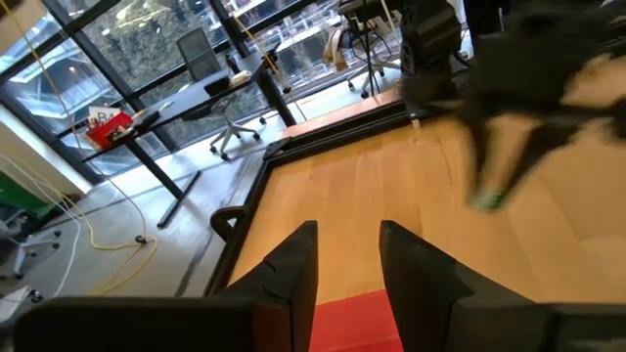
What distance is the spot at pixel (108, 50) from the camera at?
293.3 centimetres
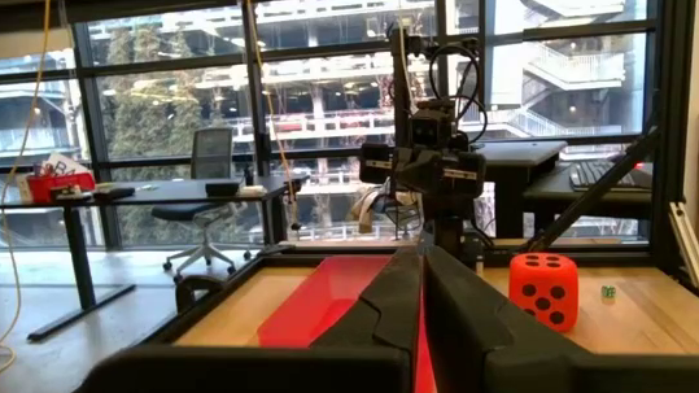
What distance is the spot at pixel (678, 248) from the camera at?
55.3 centimetres
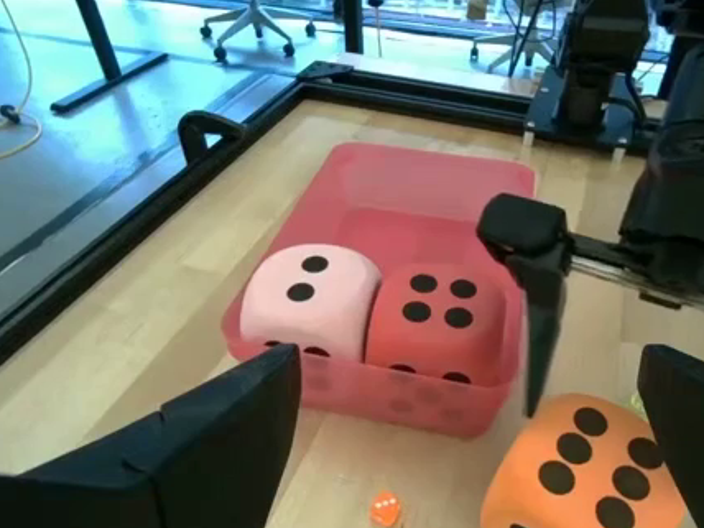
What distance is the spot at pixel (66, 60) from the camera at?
307.9 centimetres
